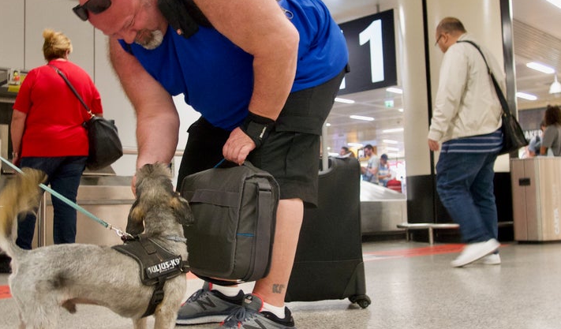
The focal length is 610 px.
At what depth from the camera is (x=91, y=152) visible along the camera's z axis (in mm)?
4070

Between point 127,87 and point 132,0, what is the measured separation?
471mm

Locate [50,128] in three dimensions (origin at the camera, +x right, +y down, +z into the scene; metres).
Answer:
(-1.47, -0.23, 3.88)

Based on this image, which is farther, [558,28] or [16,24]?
[558,28]

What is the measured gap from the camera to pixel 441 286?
3196 millimetres

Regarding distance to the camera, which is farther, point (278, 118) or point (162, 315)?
point (278, 118)

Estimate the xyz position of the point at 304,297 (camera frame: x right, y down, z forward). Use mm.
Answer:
(97, 544, 2469)

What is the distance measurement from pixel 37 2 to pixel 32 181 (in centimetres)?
738

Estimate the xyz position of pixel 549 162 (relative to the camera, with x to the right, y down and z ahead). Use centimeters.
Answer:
(295, -2, 659)

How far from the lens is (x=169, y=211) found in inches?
65.2

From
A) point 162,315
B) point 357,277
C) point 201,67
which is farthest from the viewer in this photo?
point 357,277

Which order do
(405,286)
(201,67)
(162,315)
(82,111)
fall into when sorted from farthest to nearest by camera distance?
(82,111)
(405,286)
(201,67)
(162,315)

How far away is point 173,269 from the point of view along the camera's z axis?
1561mm

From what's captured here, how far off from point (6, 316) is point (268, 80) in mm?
1659

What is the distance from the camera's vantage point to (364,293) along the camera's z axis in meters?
2.54

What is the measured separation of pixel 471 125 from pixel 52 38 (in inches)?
114

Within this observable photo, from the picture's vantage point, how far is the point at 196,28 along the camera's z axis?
1784 millimetres

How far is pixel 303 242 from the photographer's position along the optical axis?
2.47 meters

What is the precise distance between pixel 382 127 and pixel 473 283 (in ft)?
63.4

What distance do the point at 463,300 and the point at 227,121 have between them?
4.51 ft

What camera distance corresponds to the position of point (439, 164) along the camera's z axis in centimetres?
430

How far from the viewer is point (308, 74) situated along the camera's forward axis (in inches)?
77.7

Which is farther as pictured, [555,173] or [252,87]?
[555,173]
